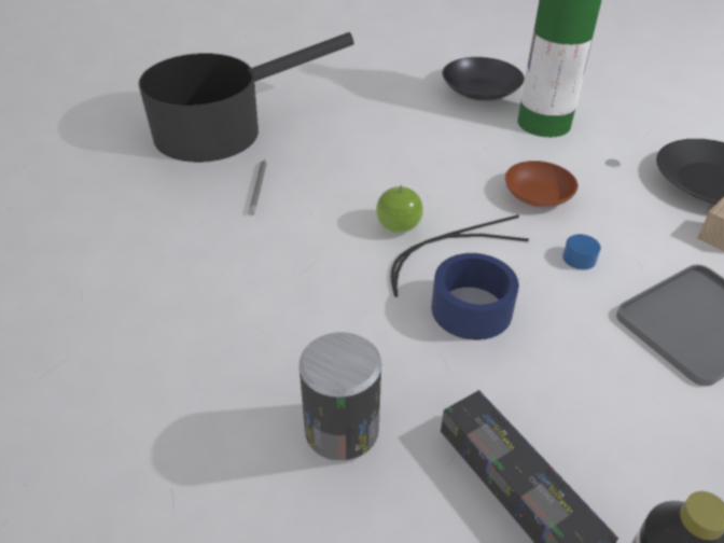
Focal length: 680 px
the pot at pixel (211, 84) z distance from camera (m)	1.123
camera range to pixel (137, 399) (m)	0.714
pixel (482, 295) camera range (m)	0.827
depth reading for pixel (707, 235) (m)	0.896
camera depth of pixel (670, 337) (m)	0.774
